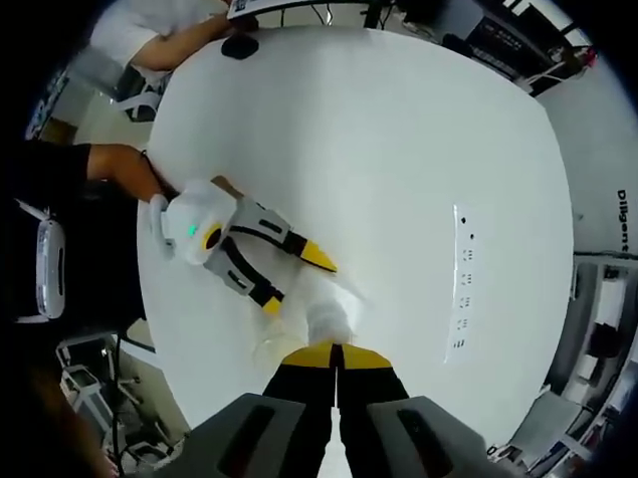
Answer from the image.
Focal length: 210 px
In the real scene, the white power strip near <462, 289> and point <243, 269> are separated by 33.5 cm, point to point.
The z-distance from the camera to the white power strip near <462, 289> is 28.9 cm.
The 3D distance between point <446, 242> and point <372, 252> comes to 12.8 cm.
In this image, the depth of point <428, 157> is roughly 29.2 cm.
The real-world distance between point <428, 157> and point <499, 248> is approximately 22.5 cm.
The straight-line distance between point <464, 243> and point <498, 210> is 12.3 cm.
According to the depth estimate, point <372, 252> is 28.5 cm from the camera.
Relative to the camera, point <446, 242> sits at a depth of 29.0 cm.
